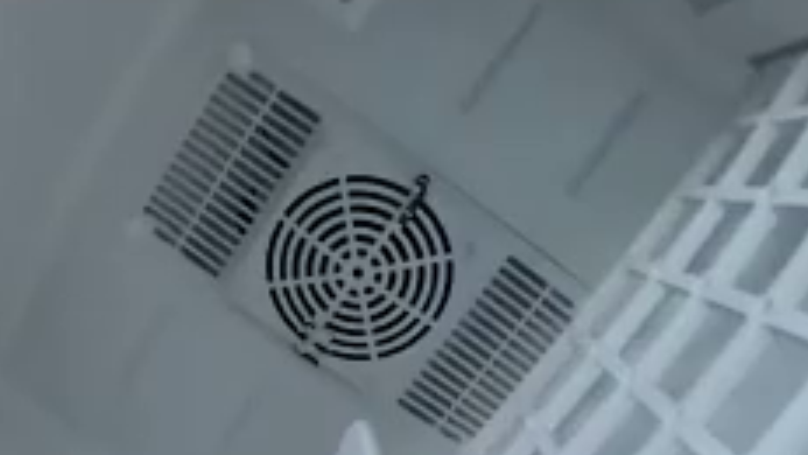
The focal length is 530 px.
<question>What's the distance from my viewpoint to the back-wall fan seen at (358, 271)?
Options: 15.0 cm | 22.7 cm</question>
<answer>22.7 cm</answer>
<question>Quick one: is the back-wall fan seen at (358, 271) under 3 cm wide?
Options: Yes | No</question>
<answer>No</answer>
